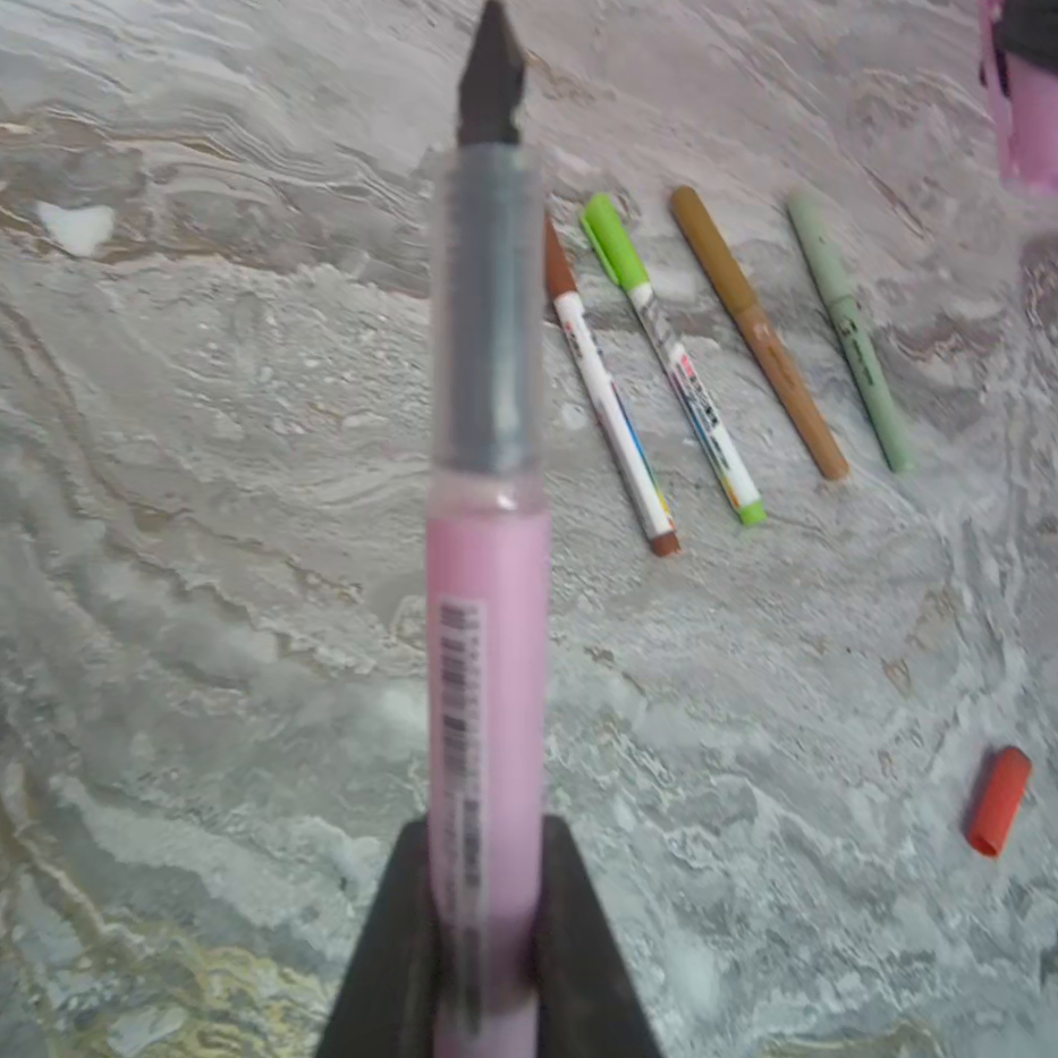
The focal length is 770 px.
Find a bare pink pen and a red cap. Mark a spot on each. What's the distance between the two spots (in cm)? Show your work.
Bare pink pen: pixel (487, 624), depth ≈ 6.7 cm
Red cap: pixel (999, 800), depth ≈ 29.6 cm
Gap in the image plane ≈ 23.3 cm
Depth gap = 29.6 − 6.7 = 22.9 cm
Distance = √(gap in the image plane² + depth gap²) = √(23.3² + 22.9²) = 32.7 cm
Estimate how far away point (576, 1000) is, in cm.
6.5
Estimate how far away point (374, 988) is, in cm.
6.8
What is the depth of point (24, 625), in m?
0.198
